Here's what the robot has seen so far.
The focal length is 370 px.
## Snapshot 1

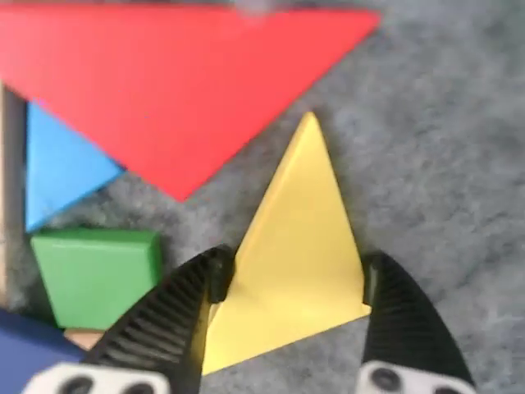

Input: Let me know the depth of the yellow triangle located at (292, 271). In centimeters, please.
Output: Approximately 11.1 centimetres.
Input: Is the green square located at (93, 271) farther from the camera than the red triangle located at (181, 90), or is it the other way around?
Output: The green square.
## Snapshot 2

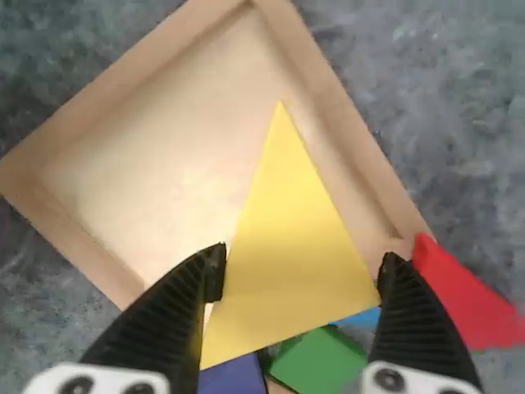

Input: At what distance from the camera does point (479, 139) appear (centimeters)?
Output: Approximately 14.4 centimetres.
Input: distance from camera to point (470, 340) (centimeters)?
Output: Approximately 16.5 centimetres.
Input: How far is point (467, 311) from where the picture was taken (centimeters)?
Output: Approximately 15.9 centimetres.
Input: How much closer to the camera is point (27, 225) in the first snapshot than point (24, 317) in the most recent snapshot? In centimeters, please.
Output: 6.1 centimetres.
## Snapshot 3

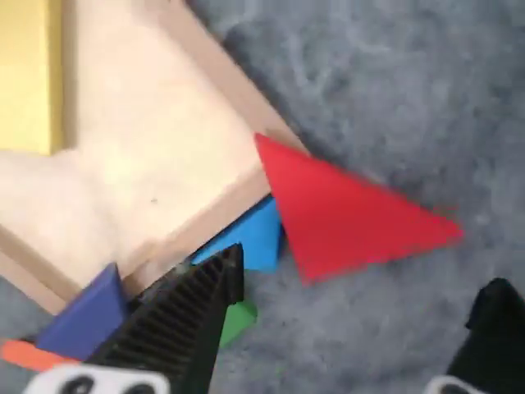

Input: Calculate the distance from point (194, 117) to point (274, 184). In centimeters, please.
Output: Approximately 3.9 centimetres.
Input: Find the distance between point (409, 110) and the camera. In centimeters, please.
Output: Approximately 13.7 centimetres.
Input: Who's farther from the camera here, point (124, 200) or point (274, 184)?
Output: Point (124, 200).
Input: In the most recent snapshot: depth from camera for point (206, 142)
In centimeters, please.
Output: Approximately 13.5 centimetres.
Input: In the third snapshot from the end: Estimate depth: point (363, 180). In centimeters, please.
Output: Approximately 10.6 centimetres.
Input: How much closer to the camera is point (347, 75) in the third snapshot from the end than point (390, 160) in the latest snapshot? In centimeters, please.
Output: 4.9 centimetres.
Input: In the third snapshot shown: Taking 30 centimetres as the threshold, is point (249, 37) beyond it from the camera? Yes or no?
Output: No.
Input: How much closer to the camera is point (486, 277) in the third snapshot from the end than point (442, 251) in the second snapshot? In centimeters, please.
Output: 3.3 centimetres.
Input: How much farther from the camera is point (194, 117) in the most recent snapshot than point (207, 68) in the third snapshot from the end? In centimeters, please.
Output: 4.5 centimetres.
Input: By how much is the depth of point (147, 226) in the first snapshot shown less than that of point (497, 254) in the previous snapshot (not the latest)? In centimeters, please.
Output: 4.6 centimetres.
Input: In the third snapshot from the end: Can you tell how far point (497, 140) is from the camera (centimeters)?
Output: Approximately 10.0 centimetres.
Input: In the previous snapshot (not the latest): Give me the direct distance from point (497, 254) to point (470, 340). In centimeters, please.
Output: Approximately 4.0 centimetres.
